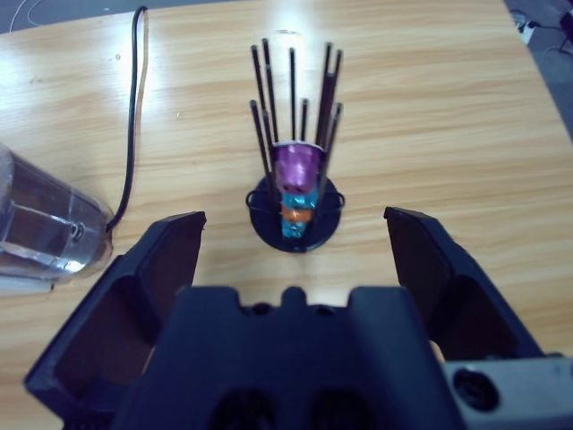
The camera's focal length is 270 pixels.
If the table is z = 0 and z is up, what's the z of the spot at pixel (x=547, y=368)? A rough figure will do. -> ~26 centimeters
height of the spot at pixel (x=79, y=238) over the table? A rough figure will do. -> ~5 centimeters
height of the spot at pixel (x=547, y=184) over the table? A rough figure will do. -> ~0 centimeters
